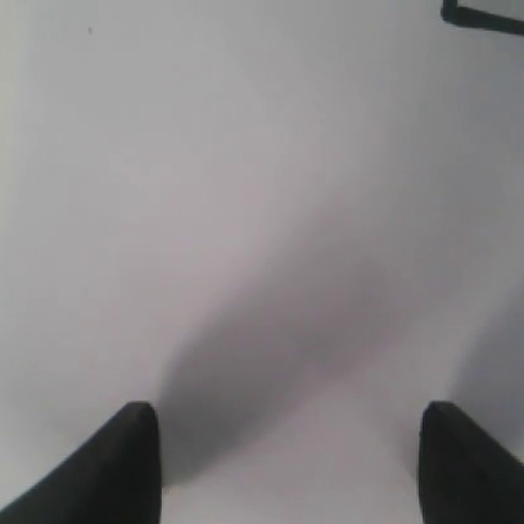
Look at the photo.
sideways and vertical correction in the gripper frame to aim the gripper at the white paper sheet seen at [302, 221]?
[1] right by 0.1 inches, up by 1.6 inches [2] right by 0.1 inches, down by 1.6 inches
[1] right by 0.1 inches, up by 1.6 inches
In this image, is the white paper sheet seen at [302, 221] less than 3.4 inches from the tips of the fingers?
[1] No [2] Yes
[2] Yes
